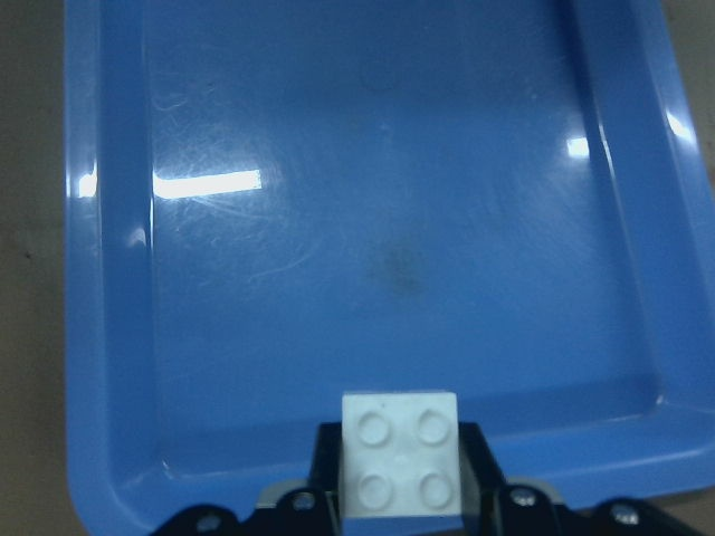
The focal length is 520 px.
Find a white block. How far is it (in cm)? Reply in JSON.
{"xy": [400, 436], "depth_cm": 14.2}
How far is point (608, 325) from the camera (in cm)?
23.8
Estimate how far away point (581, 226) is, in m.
0.247
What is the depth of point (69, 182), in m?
0.200
